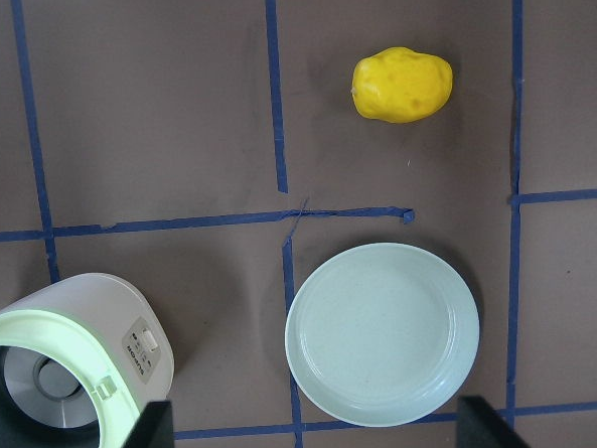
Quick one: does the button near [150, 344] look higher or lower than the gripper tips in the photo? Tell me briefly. In the photo, the button near [150, 344] appears higher than the gripper tips.
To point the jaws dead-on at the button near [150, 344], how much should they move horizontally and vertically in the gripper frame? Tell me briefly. You'd move 0.127 metres to the left and 0.060 metres down.
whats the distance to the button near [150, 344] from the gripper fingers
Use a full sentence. The distance separating the button near [150, 344] from the fingertips is 0.290 metres.
